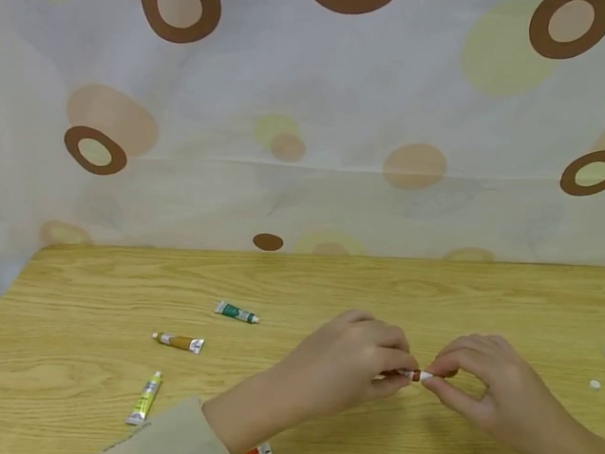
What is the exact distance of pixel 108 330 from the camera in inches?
23.46

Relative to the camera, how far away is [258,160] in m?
0.567

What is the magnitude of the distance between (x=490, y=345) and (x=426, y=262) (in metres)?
0.271

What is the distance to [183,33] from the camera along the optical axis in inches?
17.66

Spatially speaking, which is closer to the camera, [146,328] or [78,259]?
[146,328]

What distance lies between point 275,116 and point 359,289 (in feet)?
0.907

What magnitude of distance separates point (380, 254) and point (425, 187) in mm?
151

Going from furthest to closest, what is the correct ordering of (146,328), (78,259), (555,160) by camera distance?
(78,259) → (146,328) → (555,160)

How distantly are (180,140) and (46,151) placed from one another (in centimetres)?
16.1

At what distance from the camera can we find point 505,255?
0.650 metres

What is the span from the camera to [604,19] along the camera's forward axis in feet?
1.349

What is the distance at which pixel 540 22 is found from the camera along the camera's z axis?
41.7cm

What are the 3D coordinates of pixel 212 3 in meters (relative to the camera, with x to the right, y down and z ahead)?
(-0.079, -0.221, 0.428)

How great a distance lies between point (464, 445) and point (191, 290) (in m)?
0.393

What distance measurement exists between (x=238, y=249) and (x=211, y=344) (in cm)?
17.3

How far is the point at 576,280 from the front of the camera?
63.0cm

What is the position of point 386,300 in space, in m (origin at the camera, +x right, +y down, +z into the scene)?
(0.112, 0.108, 0.615)

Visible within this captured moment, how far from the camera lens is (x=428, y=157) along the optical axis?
0.533m

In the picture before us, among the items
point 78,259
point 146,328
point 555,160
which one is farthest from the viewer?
point 78,259

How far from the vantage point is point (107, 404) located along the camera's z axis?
522 millimetres

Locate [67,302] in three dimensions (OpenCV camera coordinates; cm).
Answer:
(-30.5, 11.0, 63.5)
